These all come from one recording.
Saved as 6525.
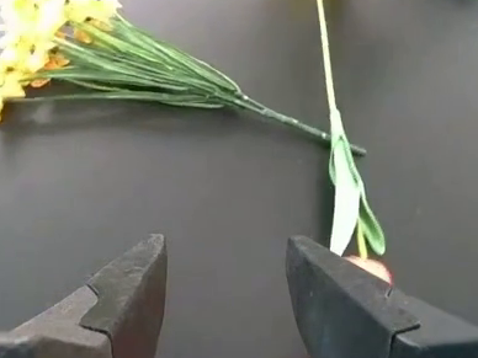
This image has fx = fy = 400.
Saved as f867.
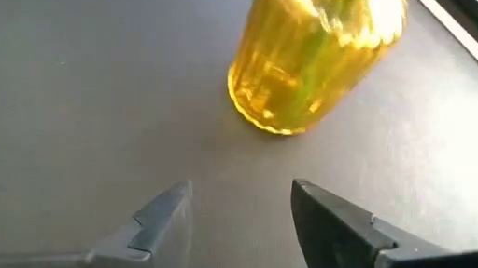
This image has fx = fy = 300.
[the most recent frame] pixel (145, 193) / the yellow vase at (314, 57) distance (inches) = 3.8
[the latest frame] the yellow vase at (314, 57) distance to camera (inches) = 4.7
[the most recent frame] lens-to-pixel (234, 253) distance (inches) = 5.5
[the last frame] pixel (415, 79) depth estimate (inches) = 8.7
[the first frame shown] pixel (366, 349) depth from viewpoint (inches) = 2.7
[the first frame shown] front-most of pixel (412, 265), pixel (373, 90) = pixel (412, 265)
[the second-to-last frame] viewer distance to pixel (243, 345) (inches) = 9.2
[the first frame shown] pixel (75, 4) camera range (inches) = 10.8
